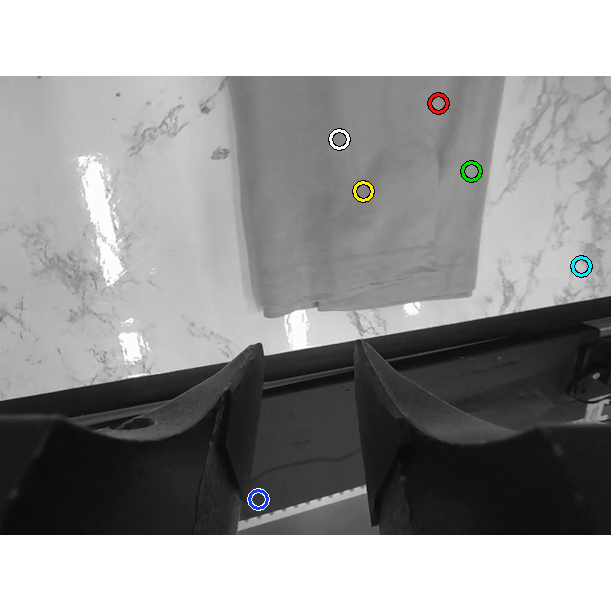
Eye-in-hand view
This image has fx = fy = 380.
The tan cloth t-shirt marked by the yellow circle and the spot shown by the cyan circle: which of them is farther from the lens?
the spot shown by the cyan circle
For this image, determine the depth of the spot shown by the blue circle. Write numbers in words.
thirty-one centimetres
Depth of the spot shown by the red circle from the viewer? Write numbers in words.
twenty-five centimetres
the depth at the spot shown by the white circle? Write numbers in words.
twenty-four centimetres
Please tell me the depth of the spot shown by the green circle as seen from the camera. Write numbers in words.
twenty-eight centimetres
